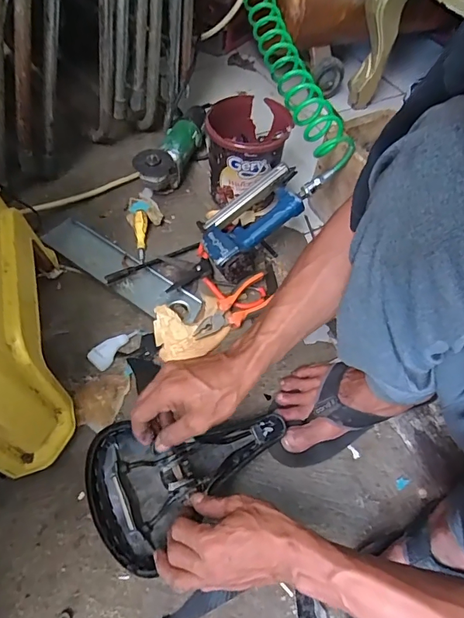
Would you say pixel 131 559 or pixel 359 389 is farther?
pixel 359 389

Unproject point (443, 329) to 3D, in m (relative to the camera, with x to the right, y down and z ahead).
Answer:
(0.161, 0.015, 0.325)

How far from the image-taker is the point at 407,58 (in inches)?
49.01

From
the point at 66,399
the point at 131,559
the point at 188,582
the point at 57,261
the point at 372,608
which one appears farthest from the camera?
the point at 57,261

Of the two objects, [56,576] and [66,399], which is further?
[66,399]

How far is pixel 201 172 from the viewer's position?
0.894 metres

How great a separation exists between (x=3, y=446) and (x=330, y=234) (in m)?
0.425

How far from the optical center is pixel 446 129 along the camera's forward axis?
0.239 meters

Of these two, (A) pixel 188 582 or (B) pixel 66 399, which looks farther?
(B) pixel 66 399

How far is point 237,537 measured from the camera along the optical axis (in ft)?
1.328

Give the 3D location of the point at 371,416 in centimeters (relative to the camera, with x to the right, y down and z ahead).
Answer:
(19.0, 14.6, 57.9)

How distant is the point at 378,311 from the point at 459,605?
0.770 feet

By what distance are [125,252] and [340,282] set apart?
1.400 feet

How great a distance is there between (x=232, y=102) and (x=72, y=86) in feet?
1.449

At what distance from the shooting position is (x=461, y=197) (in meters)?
0.236

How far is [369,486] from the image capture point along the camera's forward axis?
564 millimetres

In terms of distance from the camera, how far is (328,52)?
1.014 metres

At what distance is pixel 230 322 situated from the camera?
664 millimetres

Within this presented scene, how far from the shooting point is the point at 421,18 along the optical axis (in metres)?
1.066

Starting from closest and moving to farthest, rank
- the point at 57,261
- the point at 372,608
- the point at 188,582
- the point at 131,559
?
1. the point at 372,608
2. the point at 188,582
3. the point at 131,559
4. the point at 57,261

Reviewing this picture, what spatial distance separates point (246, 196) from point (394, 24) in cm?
52.8

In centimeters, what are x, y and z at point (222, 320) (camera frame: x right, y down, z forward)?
(-1.5, 1.9, 66.4)

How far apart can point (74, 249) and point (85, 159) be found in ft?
0.778
